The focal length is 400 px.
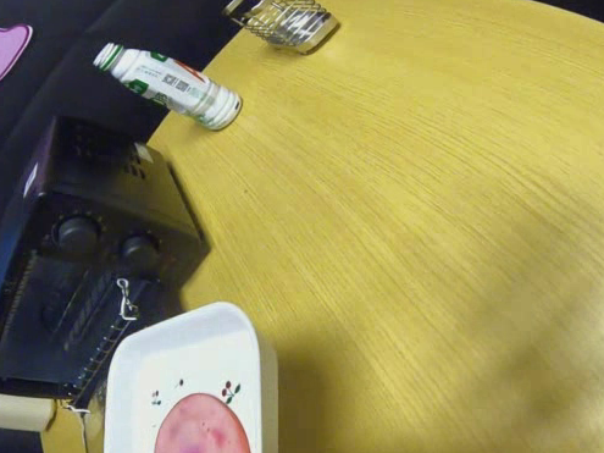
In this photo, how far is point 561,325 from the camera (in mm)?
183

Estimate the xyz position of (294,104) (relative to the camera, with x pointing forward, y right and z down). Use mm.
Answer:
(433, -5, -159)

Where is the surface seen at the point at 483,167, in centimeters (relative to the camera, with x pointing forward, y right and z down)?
(25.7, 12.5, -5.3)

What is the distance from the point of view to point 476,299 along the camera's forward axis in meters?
0.22

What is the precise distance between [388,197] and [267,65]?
0.34 metres

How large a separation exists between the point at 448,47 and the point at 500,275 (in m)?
0.25

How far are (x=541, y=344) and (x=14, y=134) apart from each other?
2.866ft

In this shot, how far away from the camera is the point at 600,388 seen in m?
0.15

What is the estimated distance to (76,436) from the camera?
0.50 metres

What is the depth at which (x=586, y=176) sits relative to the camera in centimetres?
20.5

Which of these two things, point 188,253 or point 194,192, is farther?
point 194,192

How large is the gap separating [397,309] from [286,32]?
385mm

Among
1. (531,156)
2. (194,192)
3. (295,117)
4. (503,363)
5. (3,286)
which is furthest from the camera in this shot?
(194,192)

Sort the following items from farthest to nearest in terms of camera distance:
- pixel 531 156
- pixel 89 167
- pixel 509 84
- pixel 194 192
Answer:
pixel 194 192 → pixel 89 167 → pixel 509 84 → pixel 531 156

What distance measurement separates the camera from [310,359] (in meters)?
0.28

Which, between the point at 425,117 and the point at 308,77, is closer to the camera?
the point at 425,117

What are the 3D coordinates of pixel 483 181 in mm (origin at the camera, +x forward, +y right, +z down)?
(253, 122, -41)

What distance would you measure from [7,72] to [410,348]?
2.730ft

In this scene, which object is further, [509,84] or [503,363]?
[509,84]

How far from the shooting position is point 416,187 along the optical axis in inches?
11.31

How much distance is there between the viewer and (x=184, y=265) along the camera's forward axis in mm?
411

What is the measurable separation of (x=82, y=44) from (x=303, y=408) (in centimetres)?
79.8

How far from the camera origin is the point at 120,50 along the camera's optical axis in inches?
15.23
